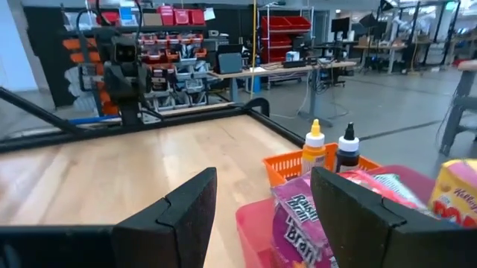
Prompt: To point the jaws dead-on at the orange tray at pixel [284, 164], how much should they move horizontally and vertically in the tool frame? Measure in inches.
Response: 2.5 inches to the right, 5.2 inches down

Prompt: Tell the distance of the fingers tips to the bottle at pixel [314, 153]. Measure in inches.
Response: approx 10.9 inches

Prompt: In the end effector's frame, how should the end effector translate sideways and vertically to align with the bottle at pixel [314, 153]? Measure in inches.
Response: 4.0 inches to the right, 3.9 inches down

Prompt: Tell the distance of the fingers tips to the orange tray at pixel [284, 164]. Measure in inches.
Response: approx 12.0 inches

